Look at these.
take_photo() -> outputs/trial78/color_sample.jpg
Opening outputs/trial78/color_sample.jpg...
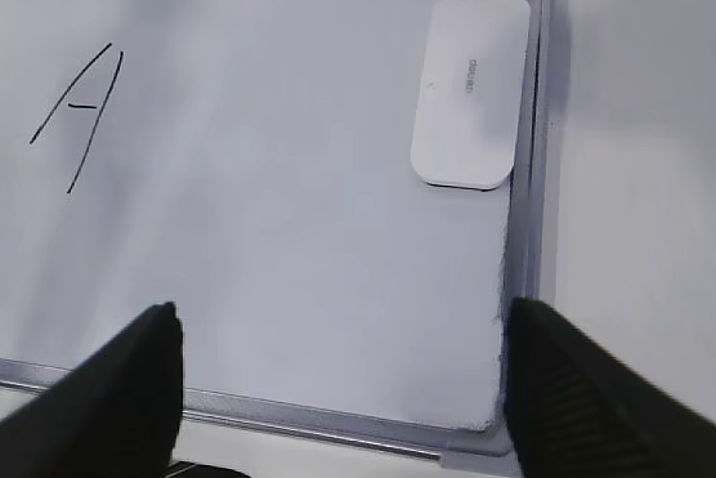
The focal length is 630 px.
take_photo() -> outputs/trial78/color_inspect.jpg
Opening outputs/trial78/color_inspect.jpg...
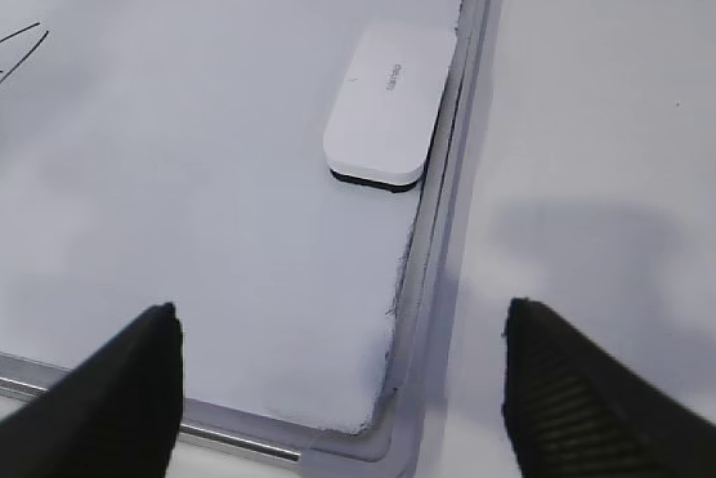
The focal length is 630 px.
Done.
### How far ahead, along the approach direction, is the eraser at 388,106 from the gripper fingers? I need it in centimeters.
Depth-wise, along the approach, the eraser at 388,106 lies in front of the fingers by 27.1cm.

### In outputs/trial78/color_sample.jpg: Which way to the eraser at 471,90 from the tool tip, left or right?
Compared with the jaws, the eraser at 471,90 is off to the right.

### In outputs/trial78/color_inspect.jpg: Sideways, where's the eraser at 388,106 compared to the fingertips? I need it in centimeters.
For the fingers to line up with the eraser at 388,106, the hand should shift 3.4cm to the right.

